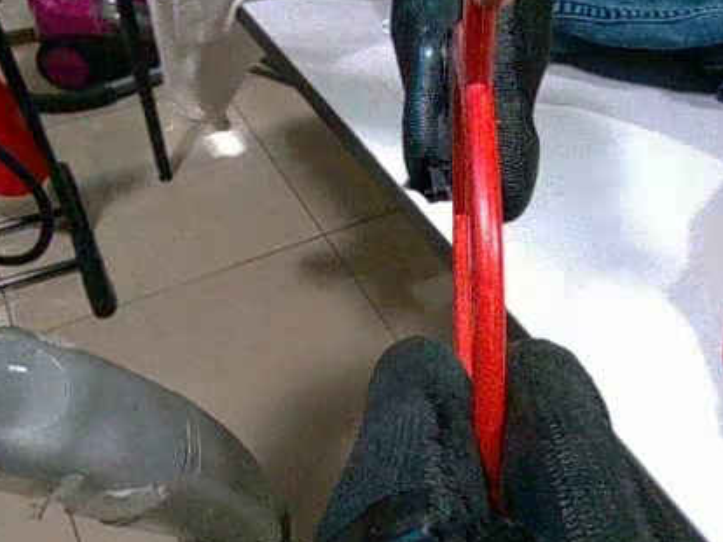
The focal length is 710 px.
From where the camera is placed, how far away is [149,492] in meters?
0.48

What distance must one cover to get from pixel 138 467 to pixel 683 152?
401mm

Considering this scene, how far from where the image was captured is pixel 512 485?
0.07m

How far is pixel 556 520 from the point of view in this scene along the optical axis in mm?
58

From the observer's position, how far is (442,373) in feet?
0.25

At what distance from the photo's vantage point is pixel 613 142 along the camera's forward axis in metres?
0.41

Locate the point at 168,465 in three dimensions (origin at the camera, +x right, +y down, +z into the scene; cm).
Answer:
(-13.3, 13.6, 49.3)

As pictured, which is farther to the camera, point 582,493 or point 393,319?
point 393,319

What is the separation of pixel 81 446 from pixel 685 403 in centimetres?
34.9

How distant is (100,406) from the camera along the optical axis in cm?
45.5

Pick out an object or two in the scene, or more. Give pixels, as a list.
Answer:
- red hanger (475, 240)

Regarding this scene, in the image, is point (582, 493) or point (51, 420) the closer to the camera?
point (582, 493)

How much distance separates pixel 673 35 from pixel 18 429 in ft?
1.48

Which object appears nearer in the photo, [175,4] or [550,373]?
[550,373]

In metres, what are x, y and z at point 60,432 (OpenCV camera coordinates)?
(-0.179, 0.097, 0.430)

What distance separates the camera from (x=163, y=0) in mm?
564

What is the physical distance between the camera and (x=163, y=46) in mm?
614

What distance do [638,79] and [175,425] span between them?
0.40 meters
